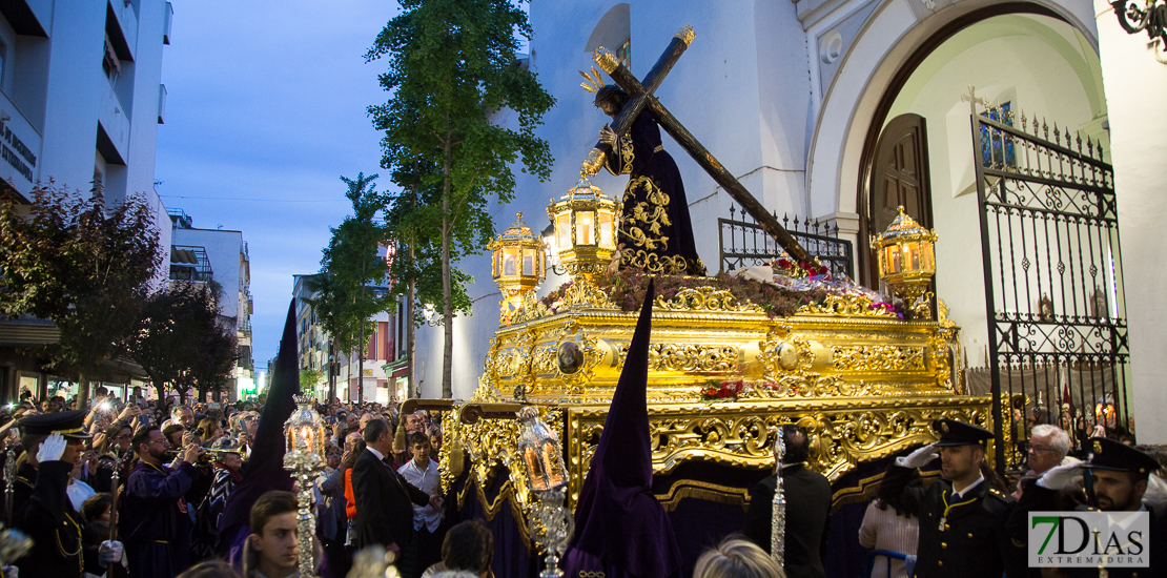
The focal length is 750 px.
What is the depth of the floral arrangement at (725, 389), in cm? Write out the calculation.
Edges: (701, 390), (743, 389)
True size ≈ 30.7 cm
Apparent size = √((743 - 701)² + (390 - 389)²) = 42 px
Depth = focal length · true size / apparent size = 750 · 30.7 / 42 = 548.2 cm
